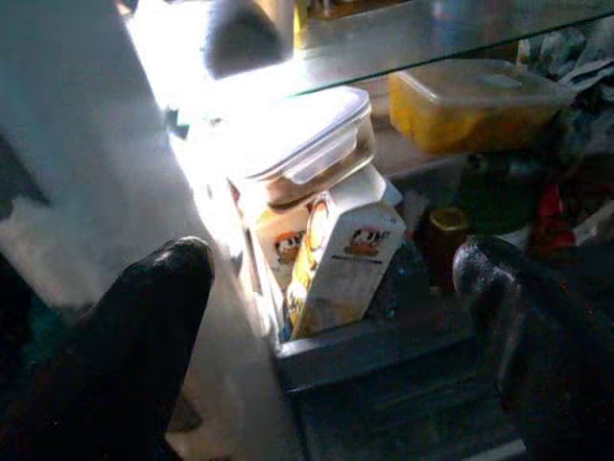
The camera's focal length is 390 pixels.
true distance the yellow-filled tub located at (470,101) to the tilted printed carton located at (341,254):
179 millimeters
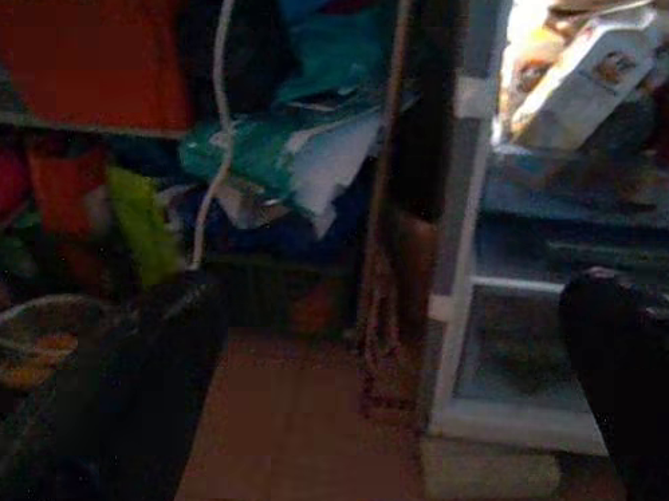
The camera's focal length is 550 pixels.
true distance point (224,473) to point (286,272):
327 millimeters
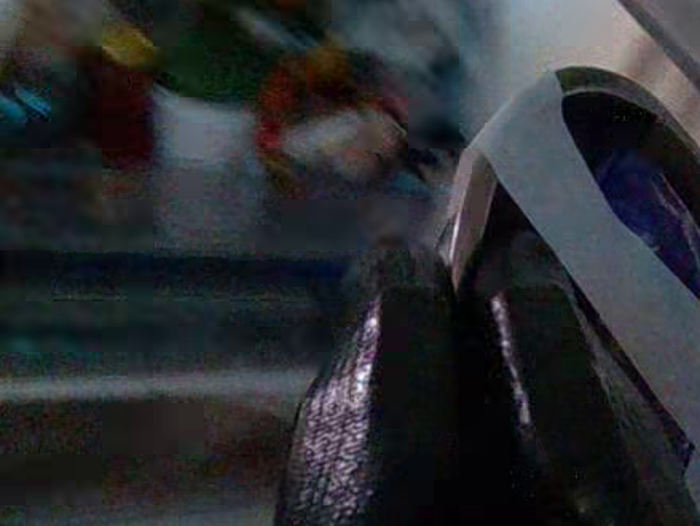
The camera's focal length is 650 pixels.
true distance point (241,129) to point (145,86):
73 millimeters
